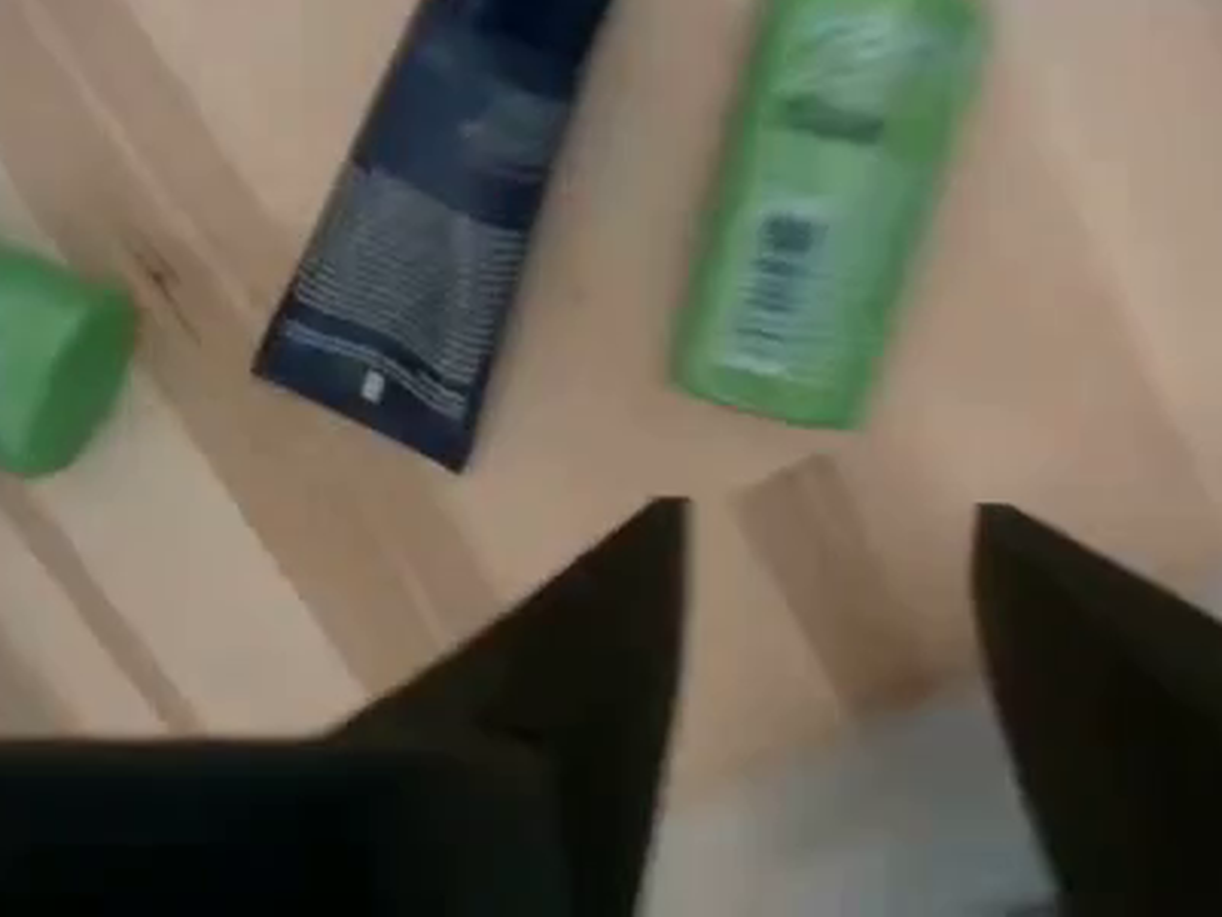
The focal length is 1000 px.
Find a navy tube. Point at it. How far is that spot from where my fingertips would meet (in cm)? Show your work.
Where the fingertips would meet: at (839, 545), depth ~ 10.9 cm
Navy tube: at (440, 205), depth ~ 17.0 cm
Ahead = object depth - fingertip depth = 17.0 - 10.9 = 6.1 cm
Right of the fingertips ~ -6.2 cm
Down from the fingertips ~ -4.8 cm
Distance = sqrt(ahead**2 + right**2 + down**2) = sqrt(6.1**2 + (-6.2)**2 + (-4.8)**2) = 9.9 cm
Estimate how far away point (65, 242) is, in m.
0.191
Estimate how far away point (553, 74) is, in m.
0.163
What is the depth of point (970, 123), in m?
0.186
